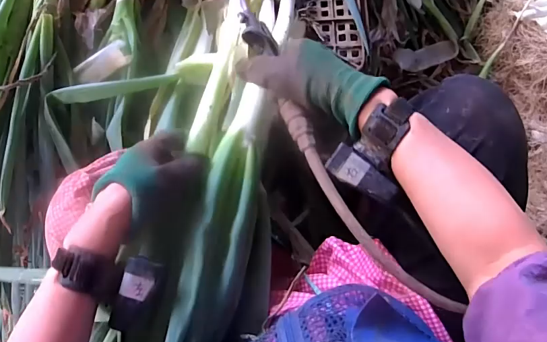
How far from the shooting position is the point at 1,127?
53.6 cm

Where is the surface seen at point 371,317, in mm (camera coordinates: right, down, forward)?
(79, 110, 301)

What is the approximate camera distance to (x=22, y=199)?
0.60 meters

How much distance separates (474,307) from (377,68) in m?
0.67

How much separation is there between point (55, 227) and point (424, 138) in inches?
15.95

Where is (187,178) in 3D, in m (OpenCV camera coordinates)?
(-0.086, 0.007, 0.409)

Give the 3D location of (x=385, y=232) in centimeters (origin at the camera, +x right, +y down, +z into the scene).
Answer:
(12.8, 6.6, 45.6)

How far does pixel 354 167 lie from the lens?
38.1 cm

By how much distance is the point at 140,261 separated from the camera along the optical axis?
0.34m

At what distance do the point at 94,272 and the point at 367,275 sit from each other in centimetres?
29.5

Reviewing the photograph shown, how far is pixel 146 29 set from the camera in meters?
0.61

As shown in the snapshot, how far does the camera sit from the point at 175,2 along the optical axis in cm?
63.7

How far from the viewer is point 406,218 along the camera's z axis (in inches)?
15.30

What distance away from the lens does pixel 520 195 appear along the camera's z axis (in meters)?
0.40

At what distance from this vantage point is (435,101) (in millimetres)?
445

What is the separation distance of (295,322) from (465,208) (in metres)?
0.20
